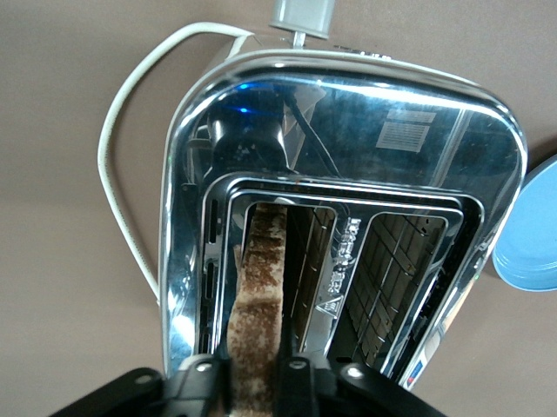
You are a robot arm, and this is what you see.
Question: Of the two, the toast at (260,299) and pixel (175,49), which is closest to the camera?
Answer: the toast at (260,299)

Question: which one is more distant pixel (335,393) or pixel (265,311)
Answer: pixel (265,311)

Question: How much distance separates the camera from pixel (238,42)? Roughly is fine. Spell it out.
Answer: ten inches

Question: From where this photo was taken, how far away is pixel (349,395)? Roughly is fine. Spell it out.
Answer: four inches

Question: What distance separates the toast at (260,299) from pixel (175,49)? Roughly is fine. Spell it out.
Answer: nine inches

Question: am i right that pixel (469,377) is further from camera than pixel (459,126)
Answer yes or no.
Answer: yes

Question: In the actual world, pixel (335,393) is how far from pixel (469,377)? Roughly is fine. Spell it out.
Answer: twenty-two inches

Question: If I drew a straight line from pixel (238,42) to pixel (349,395), how long would it be? Roughly is fine. Spell it out.
Answer: nine inches

